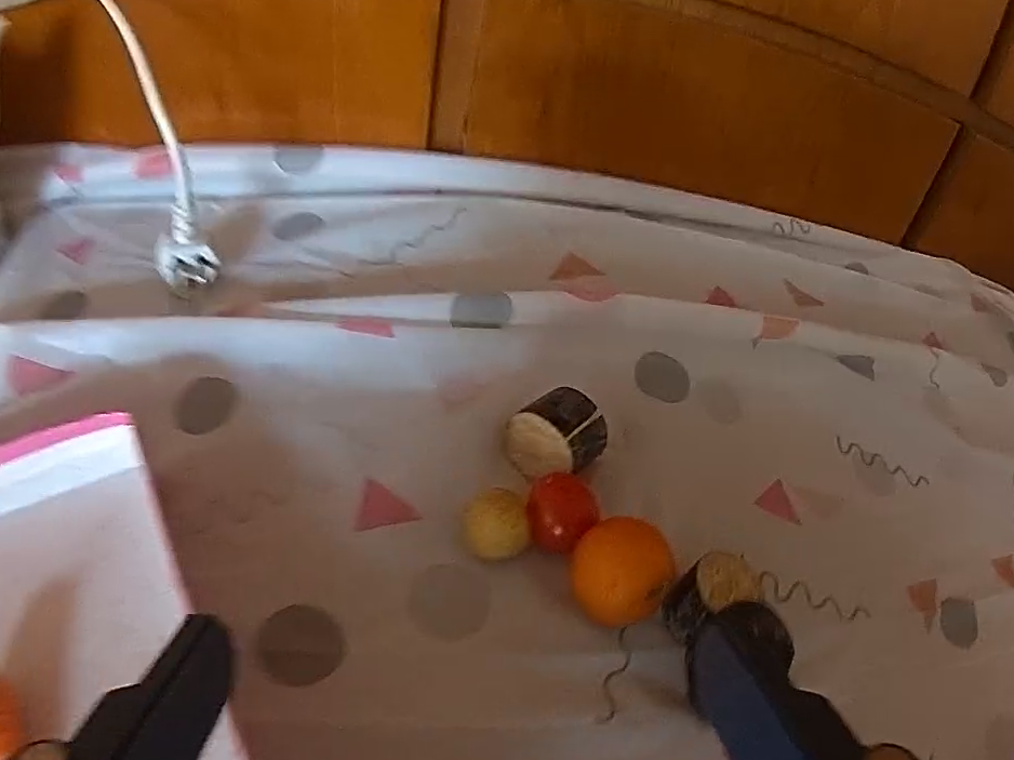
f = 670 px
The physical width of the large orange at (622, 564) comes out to 3.8 cm.
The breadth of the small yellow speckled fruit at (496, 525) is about 2.4 cm.
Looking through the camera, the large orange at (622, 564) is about 22.1 cm away.
